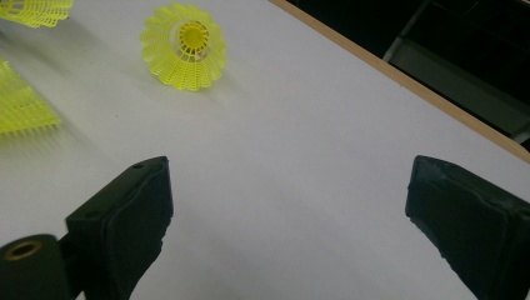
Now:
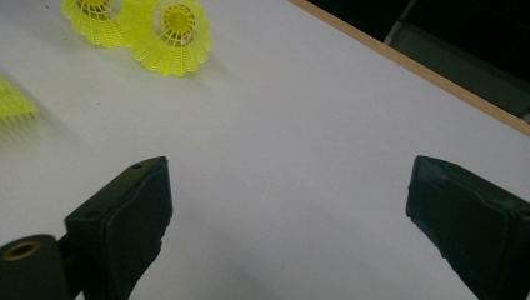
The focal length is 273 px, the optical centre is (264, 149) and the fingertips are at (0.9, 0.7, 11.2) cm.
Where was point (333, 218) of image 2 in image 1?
[332, 226]
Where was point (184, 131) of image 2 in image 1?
[196, 145]
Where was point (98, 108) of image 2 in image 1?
[116, 120]
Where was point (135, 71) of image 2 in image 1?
[151, 85]
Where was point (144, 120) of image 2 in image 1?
[159, 133]
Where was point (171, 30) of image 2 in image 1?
[186, 45]
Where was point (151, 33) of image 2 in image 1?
[167, 48]
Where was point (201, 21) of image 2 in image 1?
[217, 40]
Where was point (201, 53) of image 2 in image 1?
[215, 69]
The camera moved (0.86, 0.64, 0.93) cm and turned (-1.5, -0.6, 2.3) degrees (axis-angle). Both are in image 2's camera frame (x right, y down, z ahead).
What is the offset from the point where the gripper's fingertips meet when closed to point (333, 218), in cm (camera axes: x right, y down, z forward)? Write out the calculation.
Same point in image 1: (332, 226)
Lens distortion: small
Corrected for the turn = (332, 226) rotated by (1.5, 0.6, -2.3) degrees = (337, 216)
Shift in x = 337 - 333 = 4 px, too small to triangulate
Depth ~ 16.9 cm
Right of the camera = (x - centre x) * depth / focal length = (333 - 264) * 16.9 / 273 = 4.3 cm
Down from the camera = (y - centre y) * depth / focal length = (218 - 149) * 16.9 / 273 = 4.3 cm
From the fingertips = (right, down, depth) - fingertips = (4.3, 4.3, 16.9) - (0.9, 0.7, 11.2) = (3.4, 3.6, 5.7) cm
If I closed now, would that point be between the fingertips? no
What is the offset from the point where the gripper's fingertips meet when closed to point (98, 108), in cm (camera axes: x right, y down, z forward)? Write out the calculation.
Same point in image 1: (116, 120)
Lens distortion: small
Corrected for the turn = (116, 120) rotated by (1.5, 0.6, -2.3) degrees = (118, 119)
Shift in x = 118 - 98 = 20 px
Pixels from centre = 118 - 264 = -146 px
Depth = (focal length * move right - pixels from centre * move ahead) / shift = (273 * 0.86 - (-146) * 0.93) / 20 = (234.78 - (-135.78)) / 20 = 370.56 / 20 = 18.5 cm
Right of the camera ~ -11.4 cm
Down from the camera ~ -2.9 cm
From the fingertips = (right, down, depth) - fingertips = (-11.4, -2.9, 18.5) - (0.9, 0.7, 11.2) = (-12.3, -3.6, 7.3) cm
If I closed now, would that point be between the fingertips? no
